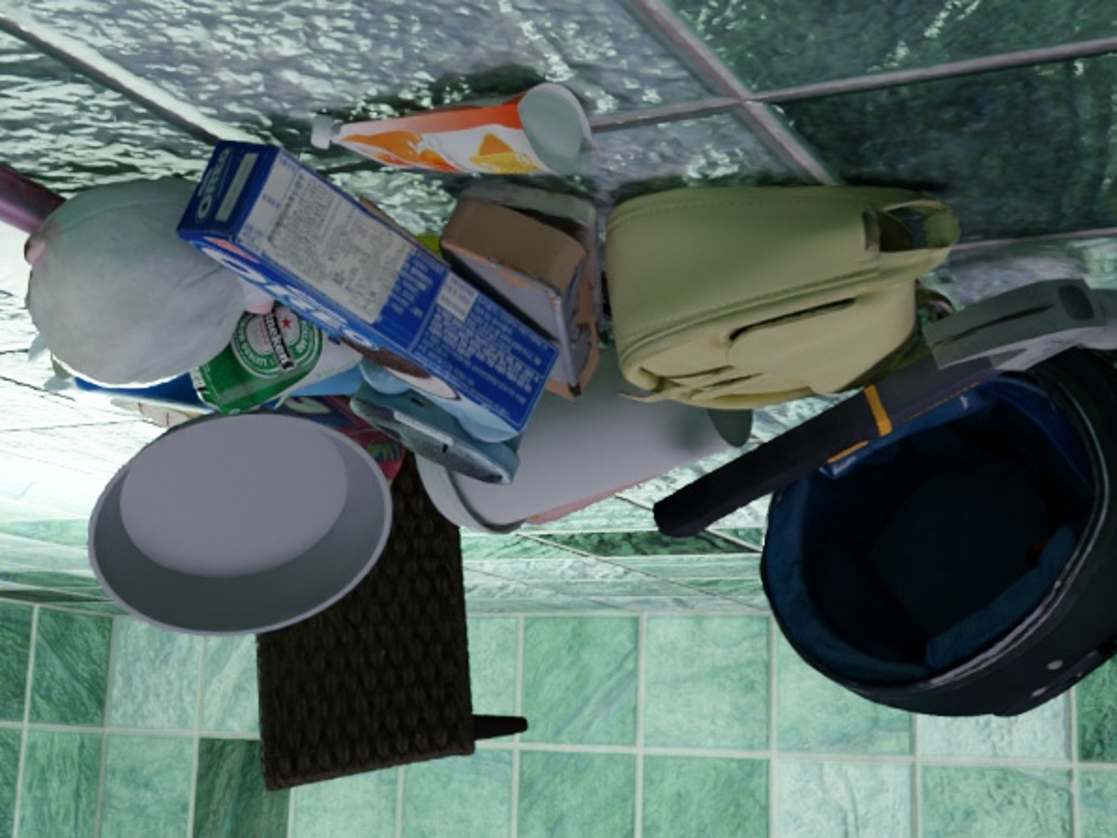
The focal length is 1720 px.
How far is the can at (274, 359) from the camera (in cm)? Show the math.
Edge pixels: (199, 398), (336, 339)
Physical size across the line of sight ~ 8.6 cm
Size in pixels = sqrt((336 - 199)**2 + (398 - 339)**2) = 149 px
Distance from the camera = focal length * physical size / size in pixels = 1720 * 8.6 / 149 = 99.3 cm
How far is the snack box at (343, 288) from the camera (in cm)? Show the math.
Edge pixels: (200, 177), (538, 399)
Physical size across the line of sight ~ 21.1 cm
Size in pixels = sqrt((538 - 200)**2 + (399 - 177)**2) = 404 px
Distance from the camera = focal length * physical size / size in pixels = 1720 * 21.1 / 404 = 89.8 cm
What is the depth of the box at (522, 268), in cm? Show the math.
Edge pixels: (460, 193), (595, 374)
Physical size across the line of sight ~ 12.8 cm
Size in pixels = sqrt((595 - 460)**2 + (374 - 193)**2) = 226 px
Distance from the camera = focal length * physical size / size in pixels = 1720 * 12.8 / 226 = 97.4 cm
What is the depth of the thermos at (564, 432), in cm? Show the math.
Edge pixels: (453, 523), (742, 410)
Physical size across the line of sight ~ 21.9 cm
Size in pixels = sqrt((742 - 453)**2 + (523 - 410)**2) = 310 px
Distance from the camera = focal length * physical size / size in pixels = 1720 * 21.9 / 310 = 121.5 cm
